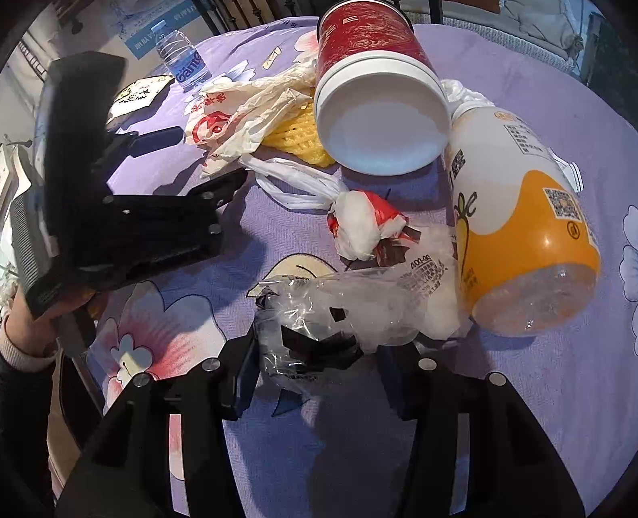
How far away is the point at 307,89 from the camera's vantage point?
0.157 meters

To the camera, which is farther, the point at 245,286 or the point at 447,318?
the point at 245,286

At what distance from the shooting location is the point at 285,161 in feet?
0.482

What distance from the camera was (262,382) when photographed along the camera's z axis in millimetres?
117

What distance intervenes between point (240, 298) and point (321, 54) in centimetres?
14.6

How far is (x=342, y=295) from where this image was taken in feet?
0.305

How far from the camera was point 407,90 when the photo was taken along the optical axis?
0.073m

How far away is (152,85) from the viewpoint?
1.207 ft

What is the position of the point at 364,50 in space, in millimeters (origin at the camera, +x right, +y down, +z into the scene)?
(18, -85, 73)

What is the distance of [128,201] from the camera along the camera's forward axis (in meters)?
0.088

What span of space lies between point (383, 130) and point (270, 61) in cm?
31.2

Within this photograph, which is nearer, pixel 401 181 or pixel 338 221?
pixel 338 221

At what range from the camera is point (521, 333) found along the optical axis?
2.79 inches

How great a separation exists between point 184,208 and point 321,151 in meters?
0.086

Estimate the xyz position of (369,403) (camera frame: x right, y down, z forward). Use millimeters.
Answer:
(23, 68, 101)

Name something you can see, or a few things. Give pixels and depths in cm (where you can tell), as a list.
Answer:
- knotted bag (360,226): 10.6 cm
- orange-labelled bottle (521,222): 5.2 cm
- clear wrapper (340,311)

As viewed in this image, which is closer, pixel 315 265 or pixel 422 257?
pixel 422 257

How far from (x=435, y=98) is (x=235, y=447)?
18.9cm
